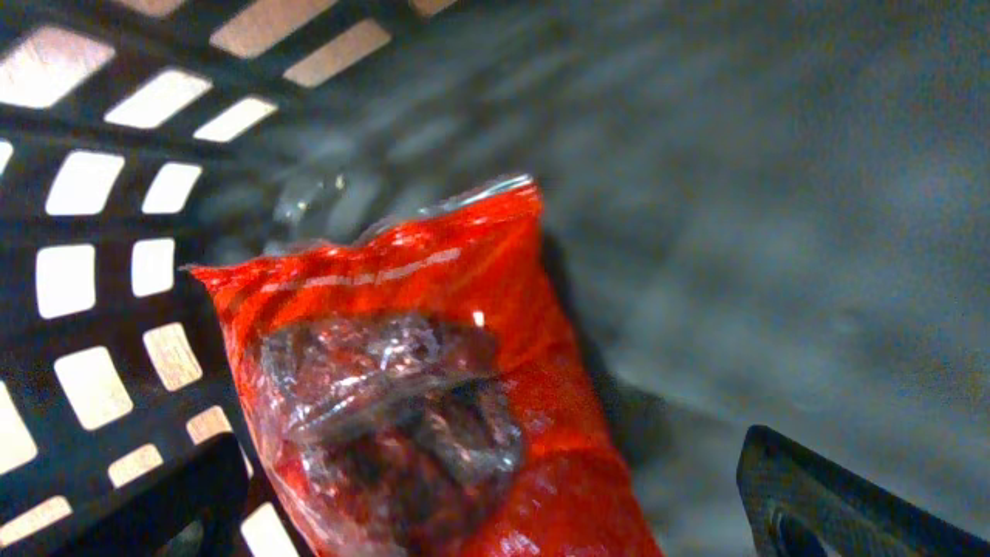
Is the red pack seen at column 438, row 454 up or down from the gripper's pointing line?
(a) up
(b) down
b
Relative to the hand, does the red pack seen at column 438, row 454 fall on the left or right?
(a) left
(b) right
a
